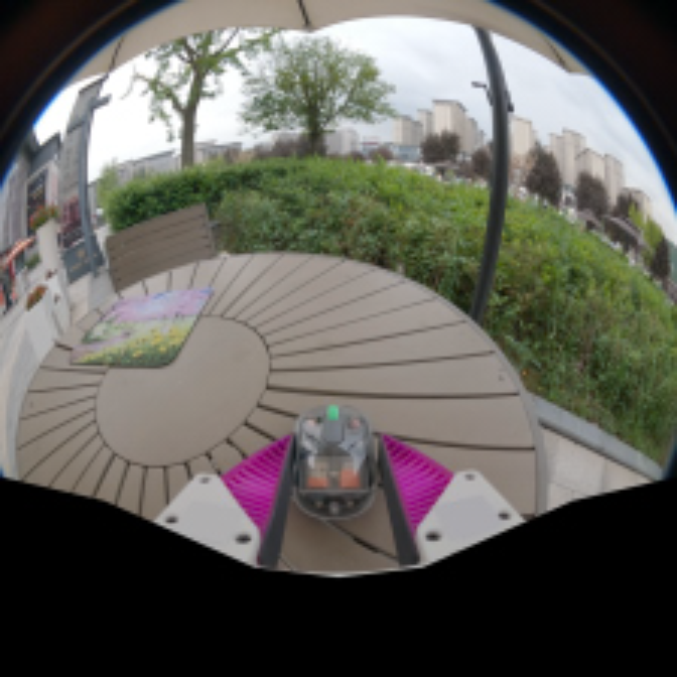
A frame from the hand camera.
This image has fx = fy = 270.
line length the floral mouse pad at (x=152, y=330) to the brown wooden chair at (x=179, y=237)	79.5 centimeters.
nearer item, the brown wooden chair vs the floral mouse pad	The floral mouse pad.
